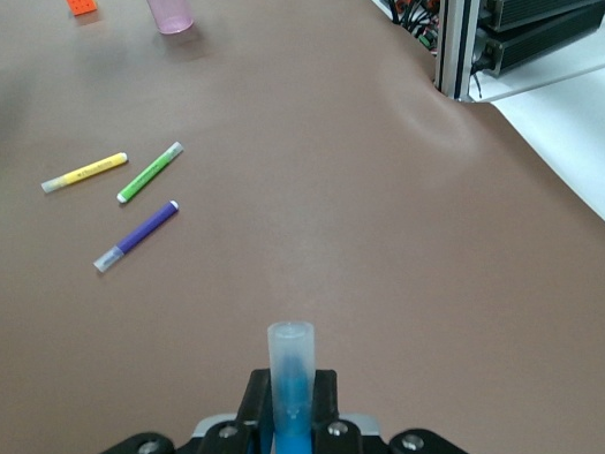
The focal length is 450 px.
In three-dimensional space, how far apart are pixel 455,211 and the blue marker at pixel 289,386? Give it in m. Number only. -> 0.451
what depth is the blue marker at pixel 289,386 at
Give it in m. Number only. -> 0.148
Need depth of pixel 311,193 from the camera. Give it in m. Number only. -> 0.611
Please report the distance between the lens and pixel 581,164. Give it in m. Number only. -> 0.567
